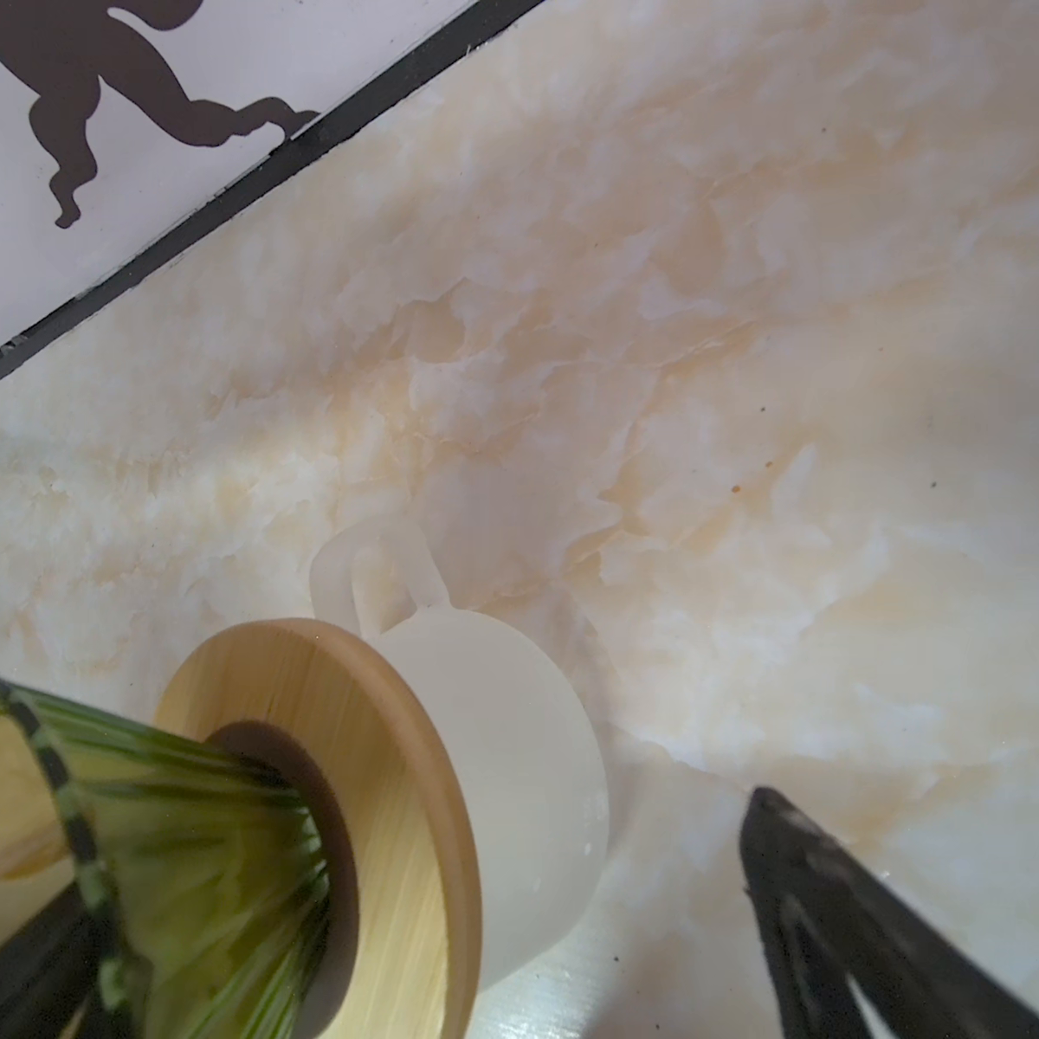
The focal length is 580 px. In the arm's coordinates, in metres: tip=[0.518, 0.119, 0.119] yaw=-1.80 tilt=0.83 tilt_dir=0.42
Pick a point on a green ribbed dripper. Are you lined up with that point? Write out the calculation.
Green ribbed dripper: at (191, 831)
Where the gripper would land if lowered vertically: (642, 715)
Error right in the image ≈ -0.030 m
Error up in the image ≈ 0.001 m
Image right, in the arm's axes = (cos(yaw), sin(yaw)) = (cos(-1.80), sin(-1.80)) = (-0.227, -0.974)
Image up, in the arm's axes = (-sin(yaw), cos(yaw)) = (0.974, -0.227)
Move = error right · image right + error up · image up = -0.030 · (-0.227, -0.974) + 0.001 · (0.974, -0.227) = (0.008, 0.029) m
Goal = tip + move = (0.518, 0.119) + (0.008, 0.029) = (0.526, 0.148) m
Distance to move = √(0.008² + 0.029²) = 0.030 m
Lined up (within 0.02 m)? 0.030 ≥ 0.02, so no
